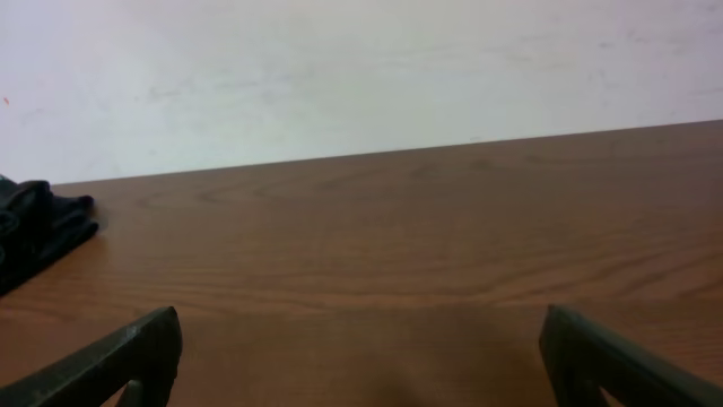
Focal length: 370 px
At what distance from the camera does the white wall at (362, 79) appear in m? Answer in a sentence.
=> That's 0.562 metres.
Let me know the depth of point (80, 54). (in m) Tell me briefly.
=> Estimated at 0.577 metres.
Compute the depth of point (437, 337) in camera coordinates. (in m) Answer in a sentence.
=> It's about 0.288 metres away.
how far away is point (627, 309) from the camera in this shot
(in m) Answer in a sentence.
=> That's 0.286 metres.
From this vantage point, how far off is point (311, 157) in m? Answer in a sentence.
=> I'd say 0.633 metres.
